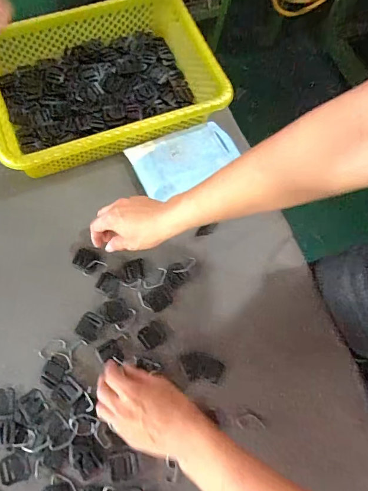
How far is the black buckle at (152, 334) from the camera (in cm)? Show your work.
Opposite edges: (141, 343), (165, 325)
Actual size ≈ 4.1 cm
Apparent size = √((165 − 141)² + (343 − 325)²) = 30 px
Focal length ≈ 380 px
Depth = focal length × actual size ÷ apparent size = 380 × 4.1 ÷ 30 = 51.9 cm
